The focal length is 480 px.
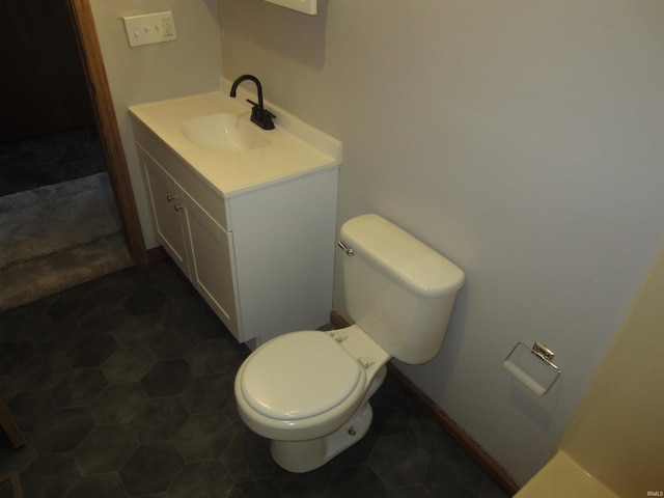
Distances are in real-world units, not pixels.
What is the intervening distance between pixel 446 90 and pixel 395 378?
1.15 meters

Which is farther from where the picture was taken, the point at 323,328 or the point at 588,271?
the point at 323,328

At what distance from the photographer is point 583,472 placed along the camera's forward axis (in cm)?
127

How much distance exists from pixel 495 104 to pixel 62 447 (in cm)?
176

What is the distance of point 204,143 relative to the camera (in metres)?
2.00

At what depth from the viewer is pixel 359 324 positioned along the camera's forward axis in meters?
1.64

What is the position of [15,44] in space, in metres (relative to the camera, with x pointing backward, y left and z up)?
(-3.16, 2.11, 1.36)

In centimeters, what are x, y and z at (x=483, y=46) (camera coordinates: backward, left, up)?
(-113, -36, 48)

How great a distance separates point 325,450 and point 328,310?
64 centimetres

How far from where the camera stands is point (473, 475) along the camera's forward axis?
164cm

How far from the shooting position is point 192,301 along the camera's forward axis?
2246 millimetres

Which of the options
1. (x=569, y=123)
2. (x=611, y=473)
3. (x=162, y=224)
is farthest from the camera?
(x=162, y=224)

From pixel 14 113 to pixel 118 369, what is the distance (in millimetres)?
2490

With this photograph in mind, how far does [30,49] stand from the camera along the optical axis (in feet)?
10.6

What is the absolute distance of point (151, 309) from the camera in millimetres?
2191

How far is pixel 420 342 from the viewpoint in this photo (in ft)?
4.80

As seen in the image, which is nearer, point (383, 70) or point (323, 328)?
point (383, 70)

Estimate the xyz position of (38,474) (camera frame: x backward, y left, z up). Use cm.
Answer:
(-157, 97, -74)

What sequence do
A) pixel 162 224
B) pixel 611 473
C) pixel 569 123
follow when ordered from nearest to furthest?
pixel 569 123 < pixel 611 473 < pixel 162 224

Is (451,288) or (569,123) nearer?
(569,123)

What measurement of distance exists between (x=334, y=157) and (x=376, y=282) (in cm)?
51

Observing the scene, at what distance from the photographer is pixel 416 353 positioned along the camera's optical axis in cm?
149

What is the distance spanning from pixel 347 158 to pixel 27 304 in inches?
64.9
